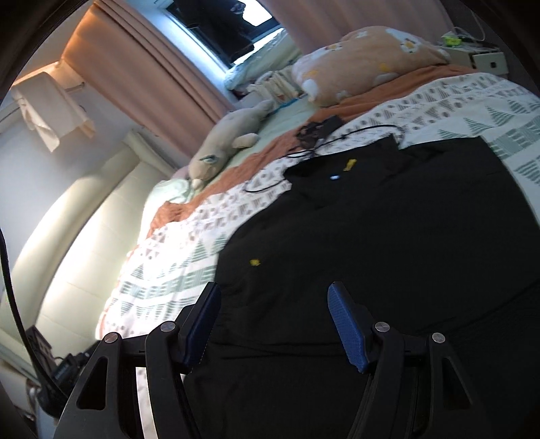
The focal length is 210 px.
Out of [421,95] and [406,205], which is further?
[421,95]

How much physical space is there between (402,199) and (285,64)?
4.803 feet

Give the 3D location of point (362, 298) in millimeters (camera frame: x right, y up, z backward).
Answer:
(99, -73, -205)

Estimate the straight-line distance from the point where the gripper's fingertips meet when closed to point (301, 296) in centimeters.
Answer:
14.3

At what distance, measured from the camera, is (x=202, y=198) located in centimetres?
88.6

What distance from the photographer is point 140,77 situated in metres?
0.941

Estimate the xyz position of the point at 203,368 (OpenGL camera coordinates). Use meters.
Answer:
(-0.113, -0.221, -0.270)

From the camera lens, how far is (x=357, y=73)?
0.541 meters

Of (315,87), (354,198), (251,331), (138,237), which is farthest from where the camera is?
(138,237)

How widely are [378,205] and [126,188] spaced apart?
4.867 ft

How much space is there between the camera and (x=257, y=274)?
326 mm

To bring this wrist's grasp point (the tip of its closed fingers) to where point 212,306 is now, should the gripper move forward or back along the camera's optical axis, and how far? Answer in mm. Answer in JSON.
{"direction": "back", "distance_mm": 30}

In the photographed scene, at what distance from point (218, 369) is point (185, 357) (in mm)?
256

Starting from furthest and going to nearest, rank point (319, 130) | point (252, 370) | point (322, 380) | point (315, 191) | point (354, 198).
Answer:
point (319, 130)
point (315, 191)
point (354, 198)
point (252, 370)
point (322, 380)

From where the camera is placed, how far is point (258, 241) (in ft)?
1.258

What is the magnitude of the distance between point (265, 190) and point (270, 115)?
33.69 inches

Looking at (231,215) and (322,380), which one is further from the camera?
(231,215)

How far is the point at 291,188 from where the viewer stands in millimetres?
421

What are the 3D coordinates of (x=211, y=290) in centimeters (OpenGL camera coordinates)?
(-3.4, -3.2, -10.6)

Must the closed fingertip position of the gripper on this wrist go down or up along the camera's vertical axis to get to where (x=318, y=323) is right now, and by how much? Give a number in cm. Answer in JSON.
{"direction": "down", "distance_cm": 6.8}

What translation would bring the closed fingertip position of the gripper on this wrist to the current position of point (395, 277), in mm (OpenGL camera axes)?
(132, -12, -64)

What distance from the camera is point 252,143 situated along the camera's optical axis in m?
0.953

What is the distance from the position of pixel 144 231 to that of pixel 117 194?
0.377 metres

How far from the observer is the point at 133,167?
1.277 metres

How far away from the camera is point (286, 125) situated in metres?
0.851

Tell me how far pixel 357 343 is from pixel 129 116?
1893 mm

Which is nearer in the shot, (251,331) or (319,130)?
(251,331)
